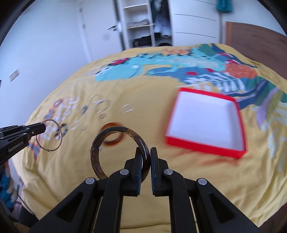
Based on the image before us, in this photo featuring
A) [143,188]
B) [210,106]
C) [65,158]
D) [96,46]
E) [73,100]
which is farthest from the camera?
[96,46]

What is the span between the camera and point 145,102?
0.378 meters

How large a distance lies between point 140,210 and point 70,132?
32.8cm

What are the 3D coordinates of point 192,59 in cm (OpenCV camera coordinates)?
(33.6, -45.6, 65.9)

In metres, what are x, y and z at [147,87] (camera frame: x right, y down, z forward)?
(0.006, -0.144, 0.442)

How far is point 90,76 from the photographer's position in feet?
2.225

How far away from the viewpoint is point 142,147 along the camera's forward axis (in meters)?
0.110

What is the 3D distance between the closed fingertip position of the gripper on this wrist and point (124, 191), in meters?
0.067

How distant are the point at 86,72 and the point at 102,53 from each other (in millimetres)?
1503

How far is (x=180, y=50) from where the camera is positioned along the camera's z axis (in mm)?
887

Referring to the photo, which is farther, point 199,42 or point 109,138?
point 199,42

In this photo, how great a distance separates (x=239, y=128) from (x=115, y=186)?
33.1 centimetres

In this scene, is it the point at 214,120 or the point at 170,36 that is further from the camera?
the point at 170,36

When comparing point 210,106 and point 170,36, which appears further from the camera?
point 170,36

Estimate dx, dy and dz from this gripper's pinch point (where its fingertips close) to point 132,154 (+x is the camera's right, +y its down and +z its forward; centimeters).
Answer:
(-3.4, 4.0, 12.2)

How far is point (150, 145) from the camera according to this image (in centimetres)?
26.3

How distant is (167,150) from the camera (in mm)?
247

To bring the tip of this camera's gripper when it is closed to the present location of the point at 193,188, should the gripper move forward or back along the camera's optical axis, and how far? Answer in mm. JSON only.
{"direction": "back", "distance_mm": 68}

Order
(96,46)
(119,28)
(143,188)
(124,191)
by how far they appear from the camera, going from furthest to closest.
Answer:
1. (96,46)
2. (119,28)
3. (143,188)
4. (124,191)

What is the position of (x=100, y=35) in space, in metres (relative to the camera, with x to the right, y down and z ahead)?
(-0.888, -1.697, 1.545)

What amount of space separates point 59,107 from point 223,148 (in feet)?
2.313

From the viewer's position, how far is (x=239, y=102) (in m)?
0.302

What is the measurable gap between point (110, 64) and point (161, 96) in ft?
2.192

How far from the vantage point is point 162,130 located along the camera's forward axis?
288 millimetres

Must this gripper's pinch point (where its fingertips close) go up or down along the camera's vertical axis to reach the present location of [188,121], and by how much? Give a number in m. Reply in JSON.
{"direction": "up", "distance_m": 0.039}

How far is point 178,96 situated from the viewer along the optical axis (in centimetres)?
35.0

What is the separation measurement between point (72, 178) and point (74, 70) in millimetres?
2245
